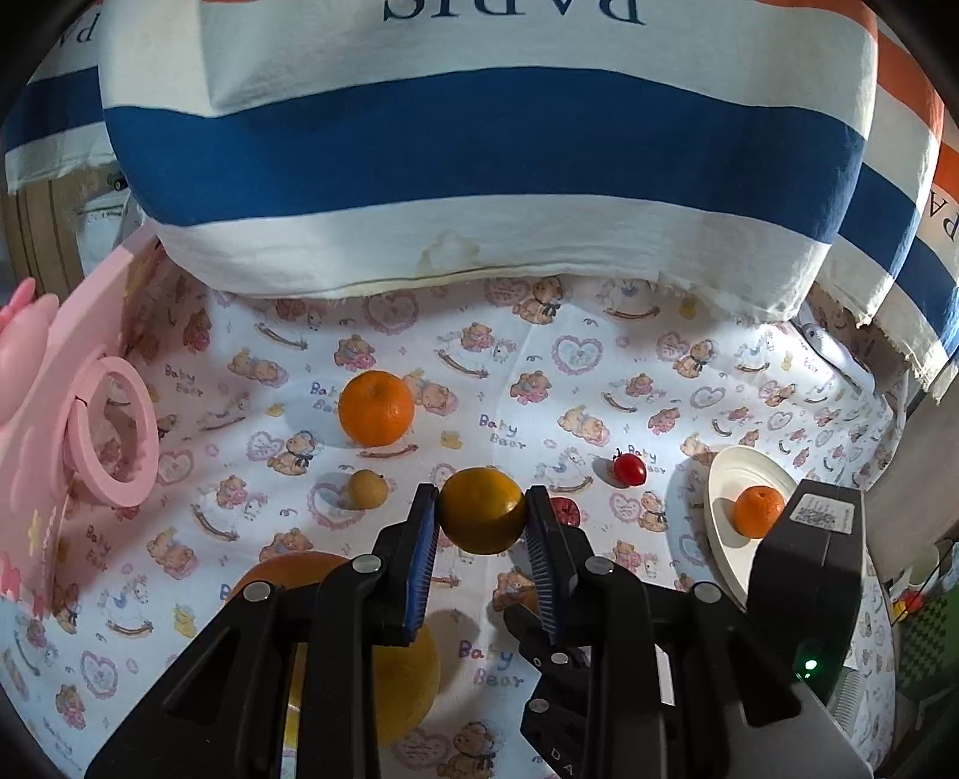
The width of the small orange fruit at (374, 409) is 4.9 centimeters.
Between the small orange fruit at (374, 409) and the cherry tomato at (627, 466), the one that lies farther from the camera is the cherry tomato.
